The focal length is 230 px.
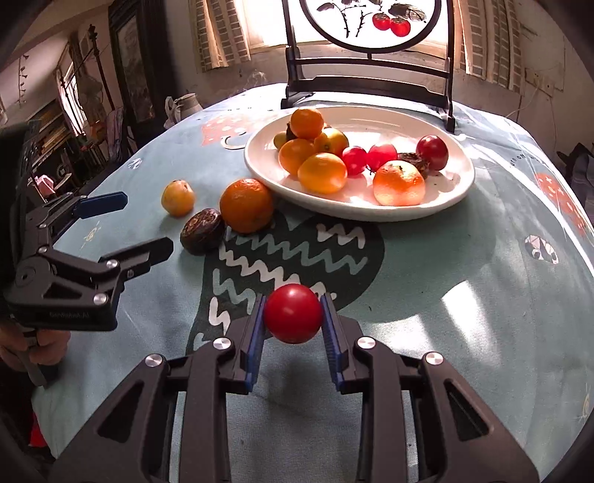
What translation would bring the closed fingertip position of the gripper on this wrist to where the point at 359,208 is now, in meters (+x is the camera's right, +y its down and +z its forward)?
(0.042, -0.059, 0.017)

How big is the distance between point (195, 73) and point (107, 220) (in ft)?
4.62

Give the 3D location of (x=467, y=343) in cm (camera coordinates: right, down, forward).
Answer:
(10.8, 6.3, 10.2)

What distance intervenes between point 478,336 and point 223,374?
14.8 centimetres

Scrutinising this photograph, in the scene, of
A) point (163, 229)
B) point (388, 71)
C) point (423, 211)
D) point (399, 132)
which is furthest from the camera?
point (388, 71)

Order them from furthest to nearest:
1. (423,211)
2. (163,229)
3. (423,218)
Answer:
(163,229), (423,218), (423,211)

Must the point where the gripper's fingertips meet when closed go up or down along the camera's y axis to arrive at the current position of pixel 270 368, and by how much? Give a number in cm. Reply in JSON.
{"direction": "down", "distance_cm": 3.8}

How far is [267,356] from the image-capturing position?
0.411ft

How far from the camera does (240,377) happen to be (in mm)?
64

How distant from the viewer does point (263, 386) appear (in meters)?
0.11

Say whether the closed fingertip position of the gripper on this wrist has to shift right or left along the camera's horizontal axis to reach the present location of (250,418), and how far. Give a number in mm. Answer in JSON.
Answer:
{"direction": "left", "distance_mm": 26}

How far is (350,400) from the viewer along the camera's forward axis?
0.10 meters

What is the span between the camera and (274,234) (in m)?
0.19

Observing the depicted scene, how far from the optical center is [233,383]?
63mm

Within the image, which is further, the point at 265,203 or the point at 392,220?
the point at 265,203

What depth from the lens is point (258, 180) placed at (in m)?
0.18

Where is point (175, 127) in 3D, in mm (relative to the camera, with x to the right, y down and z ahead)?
(-275, -265, 427)

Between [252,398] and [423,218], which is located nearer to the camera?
[252,398]

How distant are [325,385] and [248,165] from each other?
18.6 cm

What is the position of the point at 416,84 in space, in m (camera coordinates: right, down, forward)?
(0.255, -0.328, 0.341)

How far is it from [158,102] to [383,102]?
4.742ft

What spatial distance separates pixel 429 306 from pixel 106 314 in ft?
0.60

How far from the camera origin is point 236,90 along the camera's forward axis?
39.68 inches

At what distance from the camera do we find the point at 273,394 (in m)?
0.11

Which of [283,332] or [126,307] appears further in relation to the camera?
[126,307]

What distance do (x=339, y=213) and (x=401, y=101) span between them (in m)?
0.47

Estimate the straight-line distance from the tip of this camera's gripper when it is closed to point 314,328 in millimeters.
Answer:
27
